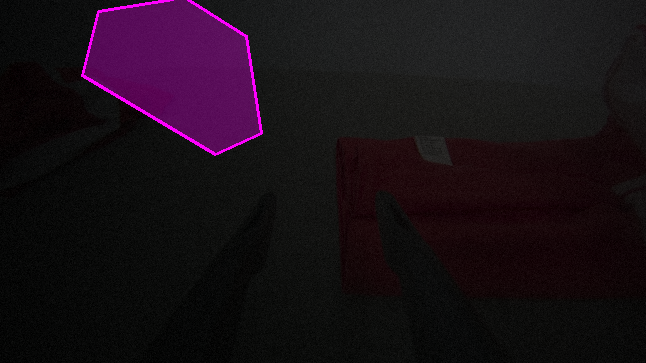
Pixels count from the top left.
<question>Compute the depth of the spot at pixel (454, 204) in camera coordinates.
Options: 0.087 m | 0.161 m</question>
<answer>0.161 m</answer>
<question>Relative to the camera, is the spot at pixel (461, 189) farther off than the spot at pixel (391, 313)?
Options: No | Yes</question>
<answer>Yes</answer>
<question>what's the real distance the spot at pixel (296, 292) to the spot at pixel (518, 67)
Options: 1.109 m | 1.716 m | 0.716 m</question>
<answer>0.716 m</answer>
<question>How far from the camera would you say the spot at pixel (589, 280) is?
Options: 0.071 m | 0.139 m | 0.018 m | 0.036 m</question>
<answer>0.139 m</answer>
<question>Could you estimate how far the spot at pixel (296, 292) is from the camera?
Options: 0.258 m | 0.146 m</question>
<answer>0.146 m</answer>
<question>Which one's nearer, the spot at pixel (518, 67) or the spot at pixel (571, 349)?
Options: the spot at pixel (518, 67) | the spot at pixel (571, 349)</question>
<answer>the spot at pixel (571, 349)</answer>
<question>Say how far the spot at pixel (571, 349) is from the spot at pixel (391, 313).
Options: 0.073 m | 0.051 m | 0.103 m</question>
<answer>0.103 m</answer>
